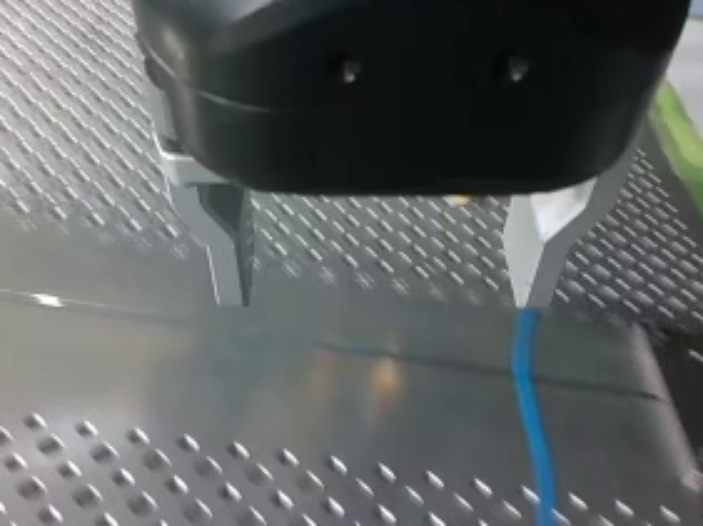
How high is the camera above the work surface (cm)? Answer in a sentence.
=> The camera is 24.7 cm above the work surface.
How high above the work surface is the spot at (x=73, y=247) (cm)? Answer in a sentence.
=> Relative to the work surface, the height of the spot at (x=73, y=247) is 0.0 cm.
